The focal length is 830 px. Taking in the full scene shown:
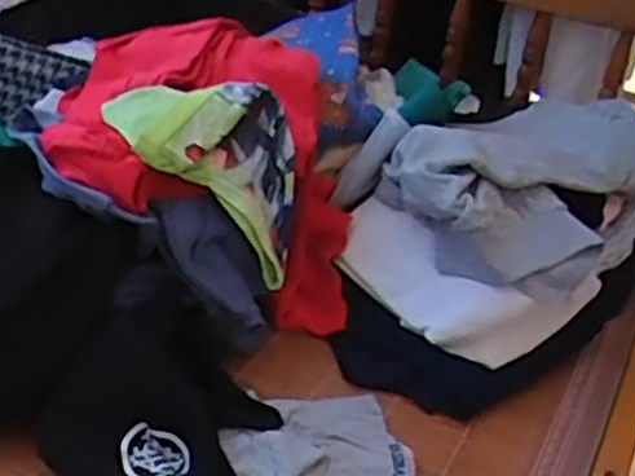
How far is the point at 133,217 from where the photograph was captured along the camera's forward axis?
2.445ft

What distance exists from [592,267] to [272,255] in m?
0.321

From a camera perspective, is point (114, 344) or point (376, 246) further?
point (376, 246)

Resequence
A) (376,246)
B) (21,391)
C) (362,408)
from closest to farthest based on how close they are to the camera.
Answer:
(21,391), (362,408), (376,246)

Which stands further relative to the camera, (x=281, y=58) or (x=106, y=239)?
(x=281, y=58)

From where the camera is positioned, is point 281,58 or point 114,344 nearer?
point 114,344

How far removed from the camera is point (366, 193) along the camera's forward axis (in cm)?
96.1

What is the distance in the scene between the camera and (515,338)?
2.690 feet

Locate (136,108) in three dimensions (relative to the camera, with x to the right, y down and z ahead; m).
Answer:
(-0.167, -0.120, 0.765)

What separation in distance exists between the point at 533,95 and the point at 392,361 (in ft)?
1.695

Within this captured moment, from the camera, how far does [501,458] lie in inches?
29.65

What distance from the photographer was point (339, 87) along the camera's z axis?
901 millimetres

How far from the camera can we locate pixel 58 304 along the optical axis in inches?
28.50

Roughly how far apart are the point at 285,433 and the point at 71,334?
0.668ft

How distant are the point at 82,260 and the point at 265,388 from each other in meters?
0.213

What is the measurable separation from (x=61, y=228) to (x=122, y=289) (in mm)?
79

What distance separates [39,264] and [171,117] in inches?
6.94

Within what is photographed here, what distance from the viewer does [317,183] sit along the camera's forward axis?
883 mm

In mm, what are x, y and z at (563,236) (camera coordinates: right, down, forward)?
(247, -2, 837)

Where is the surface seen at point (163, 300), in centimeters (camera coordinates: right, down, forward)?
(-14.1, 5.7, 75.8)

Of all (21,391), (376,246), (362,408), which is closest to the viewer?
(21,391)

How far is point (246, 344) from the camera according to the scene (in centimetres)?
81.9

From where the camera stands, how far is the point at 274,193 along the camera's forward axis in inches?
31.34
